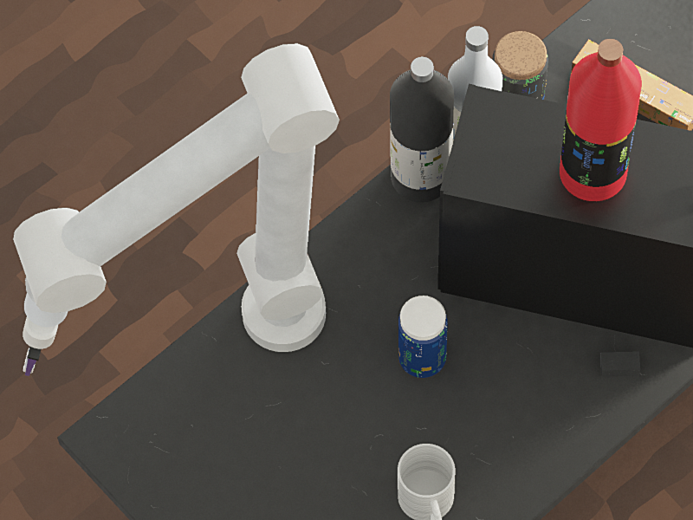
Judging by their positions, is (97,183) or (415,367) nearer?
(415,367)

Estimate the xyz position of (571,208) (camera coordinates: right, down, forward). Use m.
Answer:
(0.292, -0.067, 3.213)

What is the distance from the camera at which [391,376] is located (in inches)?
135.61

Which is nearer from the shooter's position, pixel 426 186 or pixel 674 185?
pixel 674 185

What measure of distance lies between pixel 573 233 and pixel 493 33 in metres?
1.275

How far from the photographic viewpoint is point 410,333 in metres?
3.320

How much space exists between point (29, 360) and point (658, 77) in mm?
1025

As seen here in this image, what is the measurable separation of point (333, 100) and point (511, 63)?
3.089ft

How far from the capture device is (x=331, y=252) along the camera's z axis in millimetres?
3530

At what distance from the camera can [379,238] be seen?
3.538m

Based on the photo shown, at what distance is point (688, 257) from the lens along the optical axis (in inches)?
126.52

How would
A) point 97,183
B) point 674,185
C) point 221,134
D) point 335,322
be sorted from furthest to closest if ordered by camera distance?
point 97,183, point 335,322, point 674,185, point 221,134

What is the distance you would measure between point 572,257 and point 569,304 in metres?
0.146

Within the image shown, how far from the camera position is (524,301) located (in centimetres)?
345.6

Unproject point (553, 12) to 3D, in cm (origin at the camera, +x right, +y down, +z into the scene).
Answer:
(37.5, -44.7, 447.0)

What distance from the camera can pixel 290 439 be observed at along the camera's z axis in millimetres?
3407

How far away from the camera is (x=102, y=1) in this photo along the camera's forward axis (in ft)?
14.772
